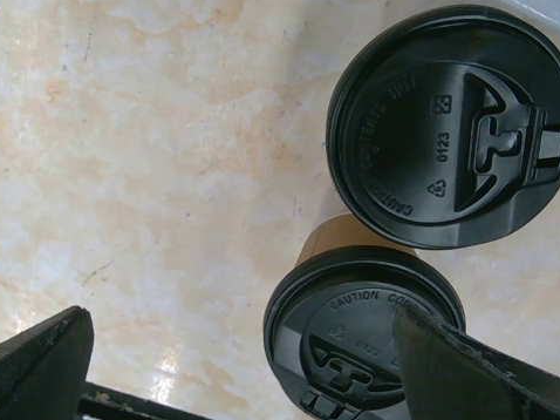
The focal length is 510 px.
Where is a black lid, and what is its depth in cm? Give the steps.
Position in the image: (453, 112)
Edges: (453, 7), (453, 246)
Apparent span = 246 - 7 = 239 px
Real span ~ 8.4 cm
Depth = focal length * real span / apparent span = 510 * 8.4 / 239 = 17.9 cm
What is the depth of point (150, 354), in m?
0.363
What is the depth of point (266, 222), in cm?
30.9
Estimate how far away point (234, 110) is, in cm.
28.3
